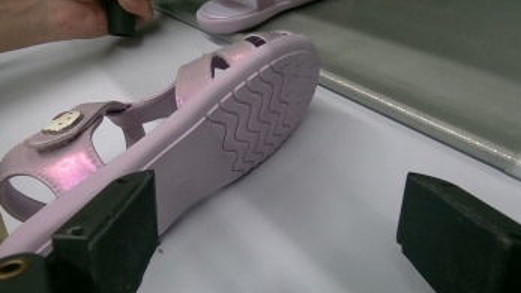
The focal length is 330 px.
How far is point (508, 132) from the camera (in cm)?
17.3
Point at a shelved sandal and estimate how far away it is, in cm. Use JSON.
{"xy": [233, 111], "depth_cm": 14.2}
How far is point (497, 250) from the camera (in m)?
0.067
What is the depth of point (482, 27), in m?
0.237
